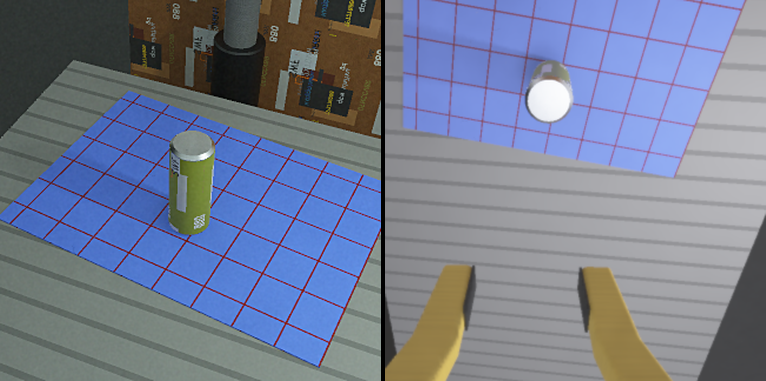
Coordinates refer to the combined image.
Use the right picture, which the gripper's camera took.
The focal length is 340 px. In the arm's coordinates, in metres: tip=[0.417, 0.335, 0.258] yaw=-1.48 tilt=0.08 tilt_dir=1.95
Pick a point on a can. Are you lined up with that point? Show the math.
Can: at (549, 92)
Where the gripper would land: (548, 93)
Error right in the image ~ 0.001 m
Error up in the image ~ 0.001 m
Image right, in the arm's axes = (cos(yaw), sin(yaw)) = (cos(-1.48), sin(-1.48)) = (0.091, -0.996)
Image up, in the arm's axes = (-sin(yaw), cos(yaw)) = (0.996, 0.091)
Move = error right * image right + error up * image up = 0.001 * (0.091, -0.996) + 0.001 * (0.996, 0.091) = (0.001, -0.001) m
New position = tip + move = (0.417, 0.335) + (0.001, -0.001) = (0.418, 0.334) m
Distance to move = sqrt(0.001**2 + (-0.001)**2) = 0.001 m
Lined up (within 0.02 m)? 0.001 < 0.02, so yes
